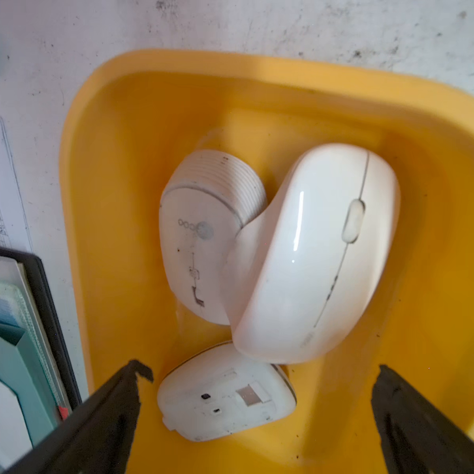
Query: How far away along the pointing direction is the white mouse at (305,262) from the gripper fingertips?
Result: 19 mm
Query: teleop check: sideways distance from claw to the white mouse at (305,262)?
Result: right 18 mm
Query: In the wrist-mounted camera's frame, is an up or a down shift needed to point at the white mouse at (305,262)?
A. down
B. up
Result: B
